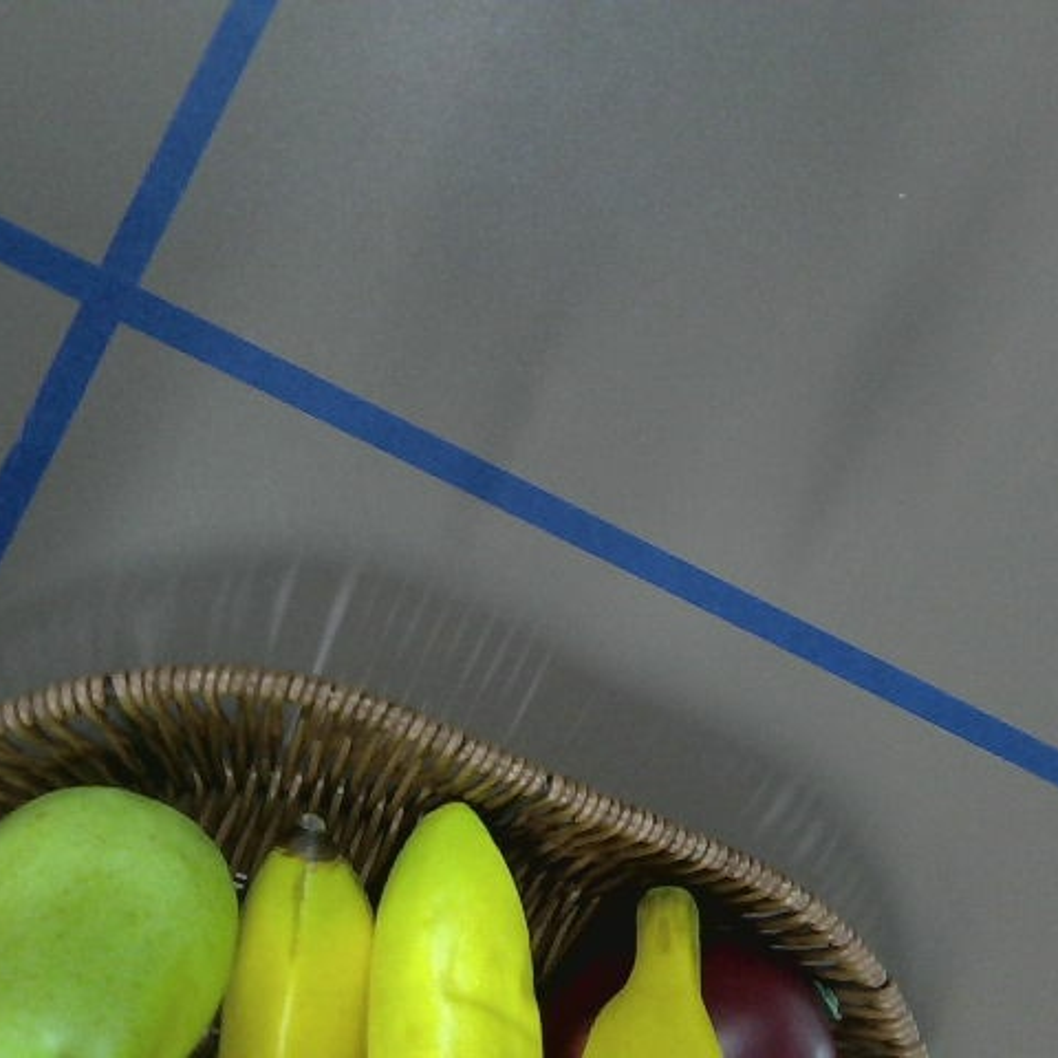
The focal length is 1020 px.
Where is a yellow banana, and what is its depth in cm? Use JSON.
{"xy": [296, 1001], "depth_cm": 22.3}
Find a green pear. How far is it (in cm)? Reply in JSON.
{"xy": [80, 931], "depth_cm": 20.4}
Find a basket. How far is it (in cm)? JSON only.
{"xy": [245, 748], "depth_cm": 25.4}
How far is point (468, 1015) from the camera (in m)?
0.21
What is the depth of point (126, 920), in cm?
20.8
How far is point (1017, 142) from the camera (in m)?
0.28
